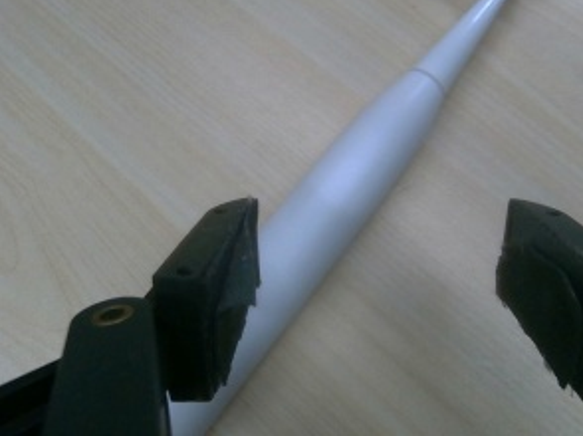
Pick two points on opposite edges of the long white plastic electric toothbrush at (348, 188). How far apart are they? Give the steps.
True size: about 2.5 cm
Opposite edges: (316, 164), (376, 210)
Size in pixels = sqrt((376 - 316)^2 + (210 - 164)^2) = 76 px
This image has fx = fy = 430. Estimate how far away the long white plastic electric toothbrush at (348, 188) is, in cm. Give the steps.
Depth = focal length * true size / size in pixels = 430 * 2.5 / 76 = 14.1 cm
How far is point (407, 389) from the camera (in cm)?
13.9
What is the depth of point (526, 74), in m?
0.170
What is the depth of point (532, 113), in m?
0.165
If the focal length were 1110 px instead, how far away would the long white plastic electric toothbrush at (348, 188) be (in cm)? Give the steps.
Depth = focal length * true size / size in pixels = 1110 * 2.5 / 76 = 36.5 cm
